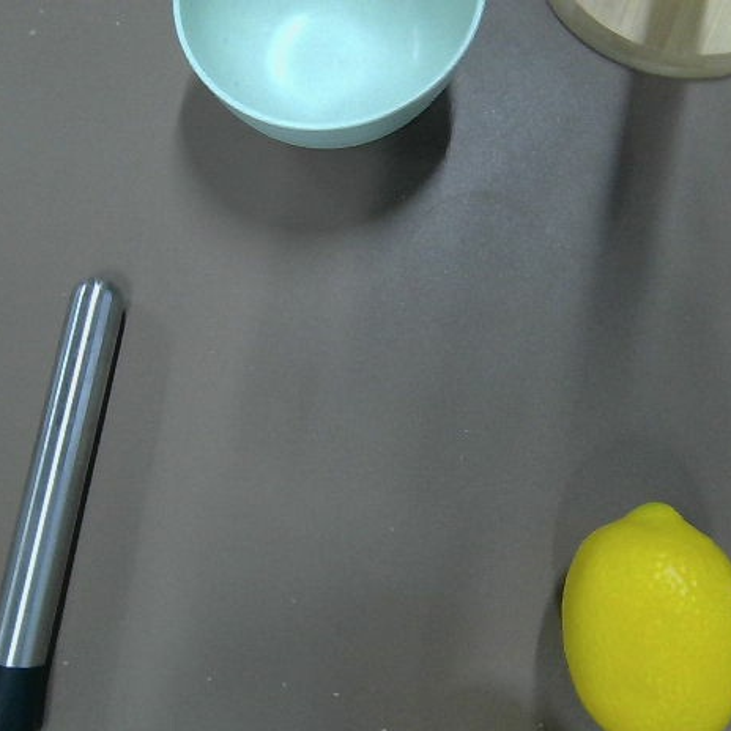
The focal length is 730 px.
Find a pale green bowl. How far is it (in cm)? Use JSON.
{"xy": [315, 71], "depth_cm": 36.2}
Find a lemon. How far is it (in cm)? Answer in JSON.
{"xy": [656, 607], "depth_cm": 24.8}
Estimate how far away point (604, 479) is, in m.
0.315
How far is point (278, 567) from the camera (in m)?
0.323
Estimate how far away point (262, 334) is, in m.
0.343
